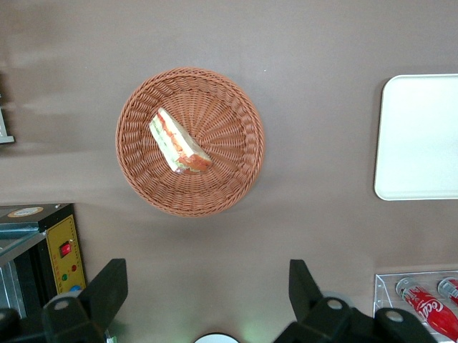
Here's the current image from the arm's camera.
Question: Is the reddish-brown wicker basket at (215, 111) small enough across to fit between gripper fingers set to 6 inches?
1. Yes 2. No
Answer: 2

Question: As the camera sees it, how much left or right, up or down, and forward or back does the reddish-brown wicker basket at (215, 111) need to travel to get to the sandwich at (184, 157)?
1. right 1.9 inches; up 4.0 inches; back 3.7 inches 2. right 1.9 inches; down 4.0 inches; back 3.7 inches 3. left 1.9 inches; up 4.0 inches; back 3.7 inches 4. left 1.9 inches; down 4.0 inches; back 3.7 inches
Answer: 4

